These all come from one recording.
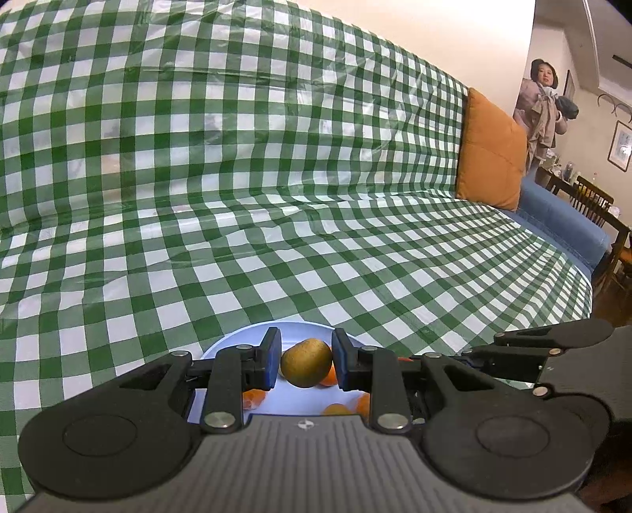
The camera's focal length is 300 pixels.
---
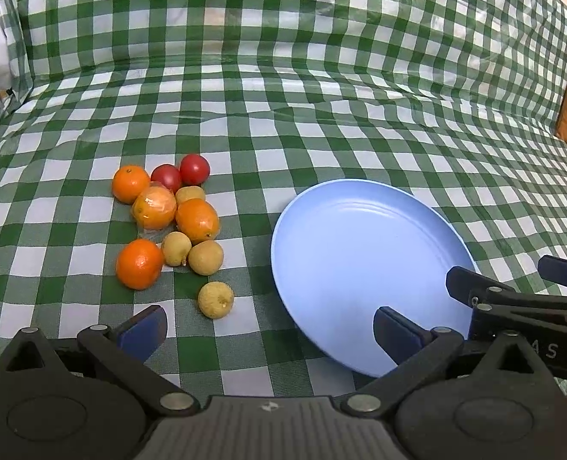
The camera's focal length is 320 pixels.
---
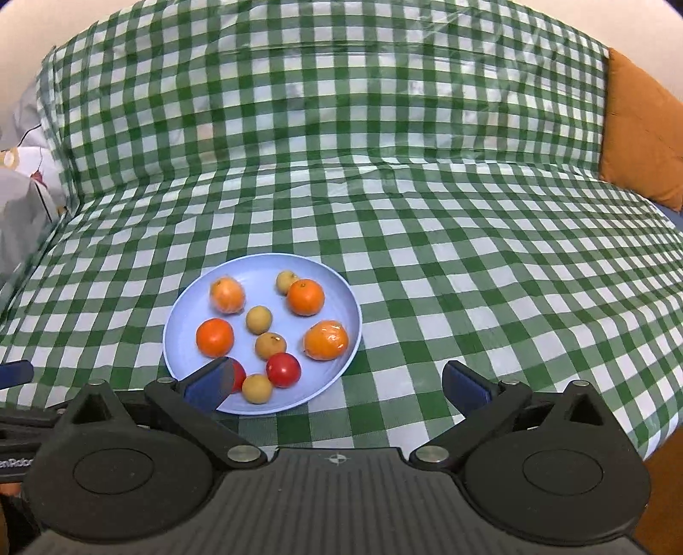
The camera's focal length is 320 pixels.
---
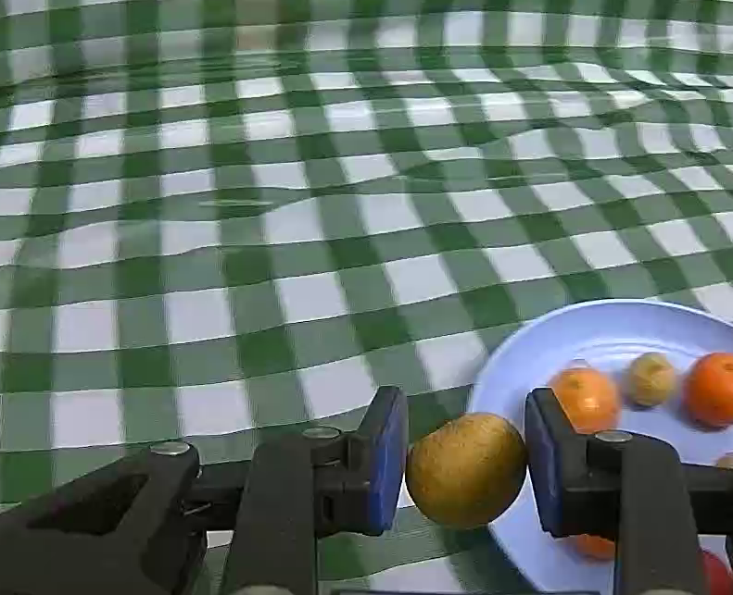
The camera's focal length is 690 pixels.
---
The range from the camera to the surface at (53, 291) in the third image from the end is 8.2 inches.
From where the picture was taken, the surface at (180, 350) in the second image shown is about 8.1 inches away.
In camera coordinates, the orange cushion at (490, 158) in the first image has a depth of 36.6 inches.
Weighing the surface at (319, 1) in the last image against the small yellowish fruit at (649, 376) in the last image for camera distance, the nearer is the small yellowish fruit at (649, 376) in the last image.
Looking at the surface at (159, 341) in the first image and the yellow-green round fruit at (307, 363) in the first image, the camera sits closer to the yellow-green round fruit at (307, 363) in the first image.
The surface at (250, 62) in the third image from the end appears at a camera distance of 19.6 inches.
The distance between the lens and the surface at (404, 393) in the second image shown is 2.4 inches.
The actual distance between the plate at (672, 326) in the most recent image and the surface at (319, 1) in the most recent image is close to 14.8 inches.
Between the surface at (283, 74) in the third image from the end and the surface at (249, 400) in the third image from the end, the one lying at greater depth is the surface at (283, 74) in the third image from the end.
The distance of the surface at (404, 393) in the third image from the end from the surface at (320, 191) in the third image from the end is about 9.9 inches.
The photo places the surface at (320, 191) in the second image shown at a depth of 11.9 inches.
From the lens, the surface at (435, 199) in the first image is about 31.1 inches away.
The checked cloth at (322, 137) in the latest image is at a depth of 19.1 inches.
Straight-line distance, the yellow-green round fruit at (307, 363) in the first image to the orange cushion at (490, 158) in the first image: 45.9 inches.
